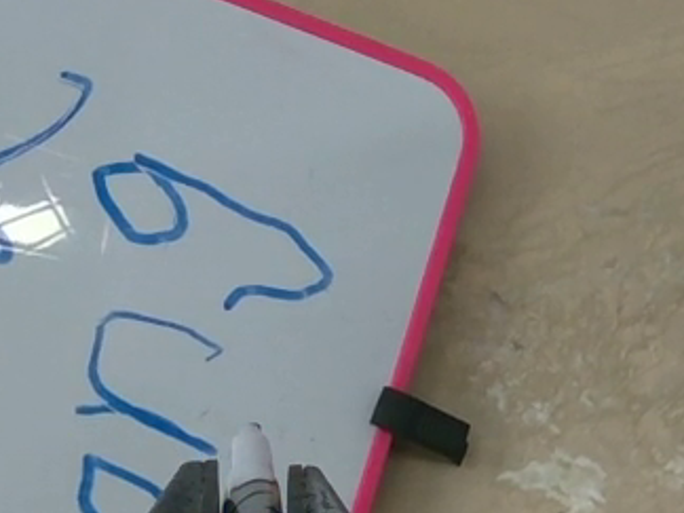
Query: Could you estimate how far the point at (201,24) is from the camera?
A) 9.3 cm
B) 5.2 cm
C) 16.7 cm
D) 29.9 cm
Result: D) 29.9 cm
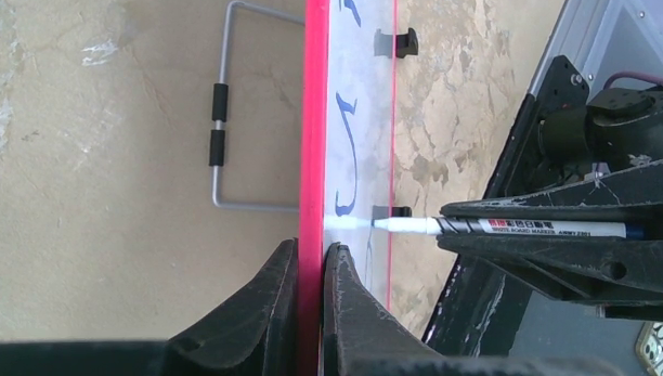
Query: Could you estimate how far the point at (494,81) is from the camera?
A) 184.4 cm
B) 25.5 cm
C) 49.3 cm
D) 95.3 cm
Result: C) 49.3 cm
